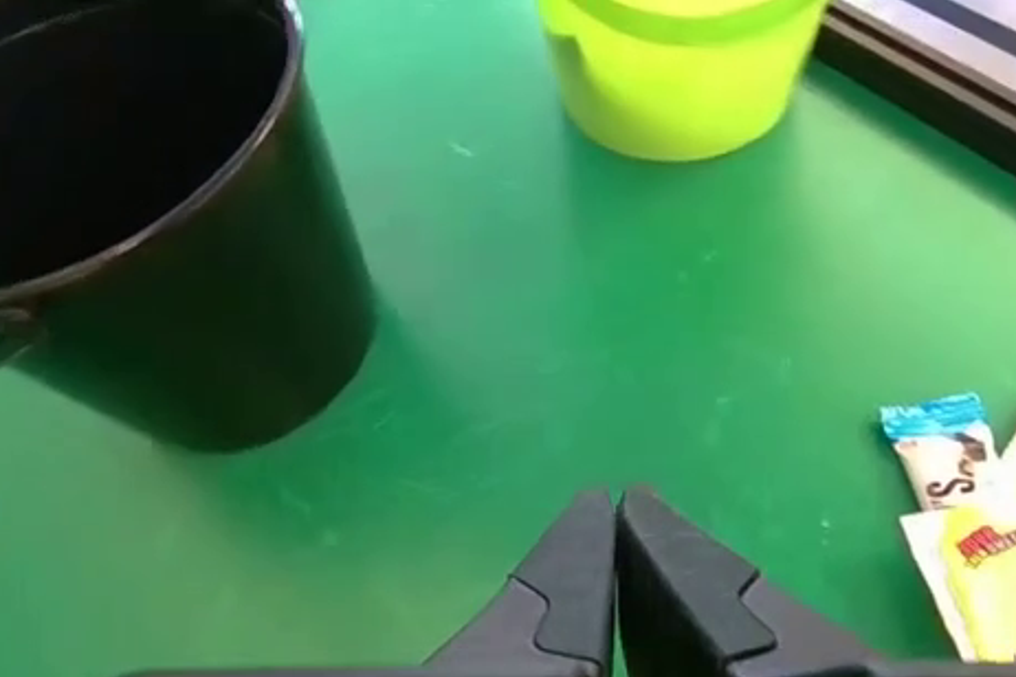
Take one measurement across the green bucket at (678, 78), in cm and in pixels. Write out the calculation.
Physical size ≈ 10.0 cm
Edge pixels: (559, 79), (797, 79)
Size in the image = 797 − 559 = 238 px
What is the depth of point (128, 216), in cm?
28.9
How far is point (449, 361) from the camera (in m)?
0.278
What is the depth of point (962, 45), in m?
0.321
